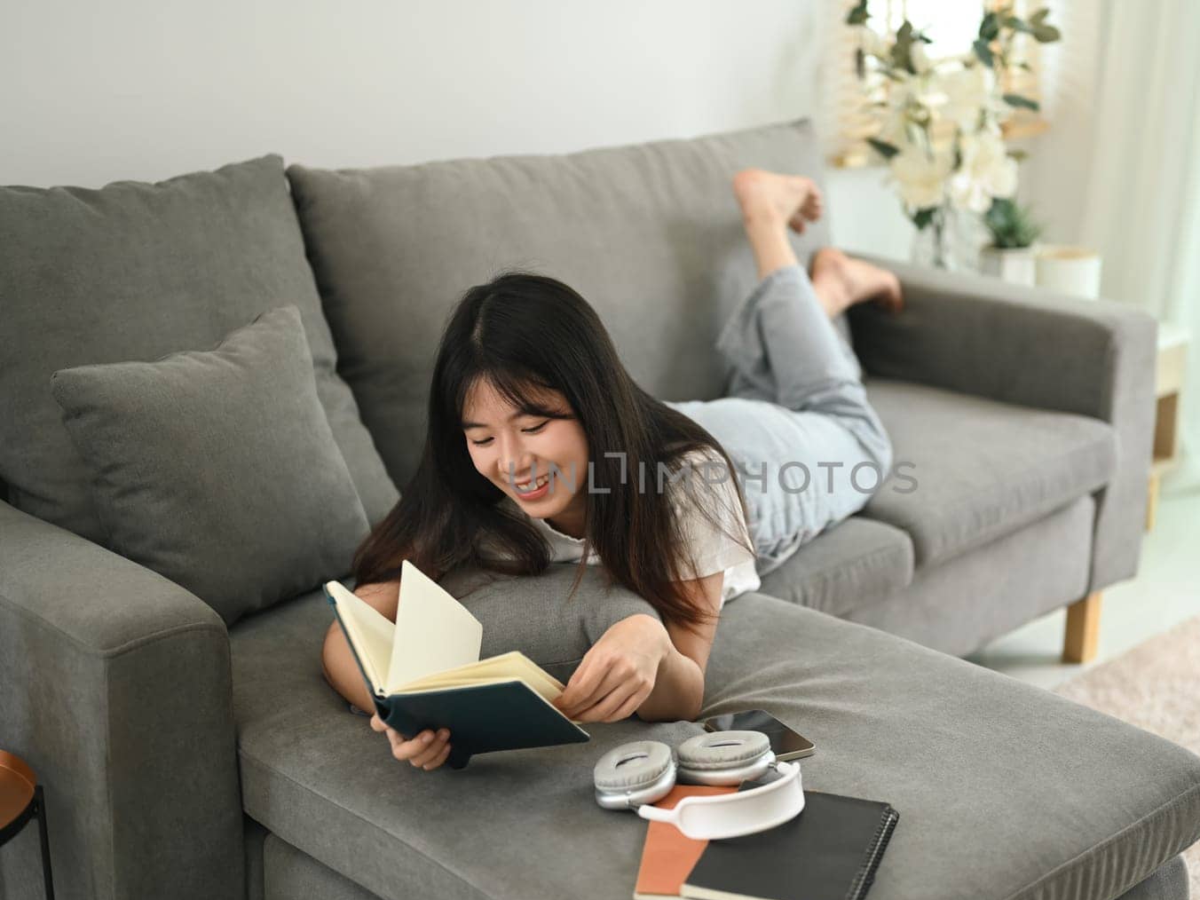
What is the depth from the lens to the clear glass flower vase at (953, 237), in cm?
347.9
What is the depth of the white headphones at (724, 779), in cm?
130.9
